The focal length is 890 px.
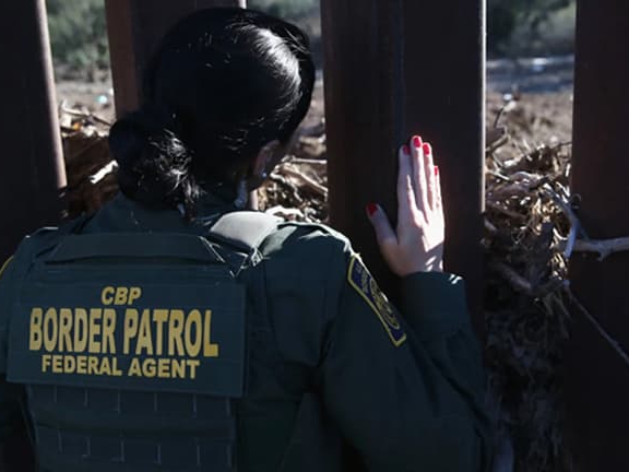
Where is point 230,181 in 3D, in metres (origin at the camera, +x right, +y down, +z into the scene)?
(-0.13, -0.09, 1.42)

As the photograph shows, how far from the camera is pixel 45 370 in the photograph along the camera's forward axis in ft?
4.51

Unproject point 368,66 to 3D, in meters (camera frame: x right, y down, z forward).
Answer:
(0.10, -0.30, 1.57)

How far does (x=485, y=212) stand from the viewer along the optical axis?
1991 mm

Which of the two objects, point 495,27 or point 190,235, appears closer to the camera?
point 190,235

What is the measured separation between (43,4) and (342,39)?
756 millimetres

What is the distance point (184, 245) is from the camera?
1318 mm

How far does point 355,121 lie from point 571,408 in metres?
0.78

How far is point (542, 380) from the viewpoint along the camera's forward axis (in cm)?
189

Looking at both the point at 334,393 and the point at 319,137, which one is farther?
the point at 319,137

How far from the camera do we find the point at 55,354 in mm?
1366

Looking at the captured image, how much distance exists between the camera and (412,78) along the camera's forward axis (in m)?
1.54

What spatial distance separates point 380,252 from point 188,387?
47 cm

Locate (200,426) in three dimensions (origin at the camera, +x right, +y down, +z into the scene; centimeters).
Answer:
(-17, 28, 131)

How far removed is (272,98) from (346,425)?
498mm

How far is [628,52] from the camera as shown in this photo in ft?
5.26

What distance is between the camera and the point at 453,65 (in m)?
1.58

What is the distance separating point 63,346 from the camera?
1.36 m

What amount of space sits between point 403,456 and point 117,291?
488 millimetres

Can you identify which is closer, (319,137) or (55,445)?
(55,445)

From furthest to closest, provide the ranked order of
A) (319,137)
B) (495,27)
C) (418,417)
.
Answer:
(495,27)
(319,137)
(418,417)

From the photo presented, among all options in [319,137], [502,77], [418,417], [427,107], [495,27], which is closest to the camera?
[418,417]

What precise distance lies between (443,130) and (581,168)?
0.33 m
